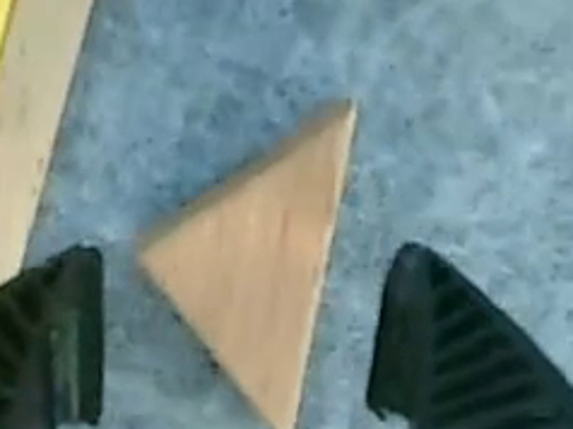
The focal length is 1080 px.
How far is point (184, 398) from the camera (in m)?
0.156
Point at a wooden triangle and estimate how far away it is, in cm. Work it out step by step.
Location: (241, 261)
Edges: (144, 238), (324, 274)
Span in the image = √((324 - 144)² + (274 - 238)²) = 184 px
Real span ≈ 2.4 cm
Depth = focal length · real span / span in the image = 1080 · 2.4 / 184 = 14.1 cm
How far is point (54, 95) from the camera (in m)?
0.137
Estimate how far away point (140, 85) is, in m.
0.145
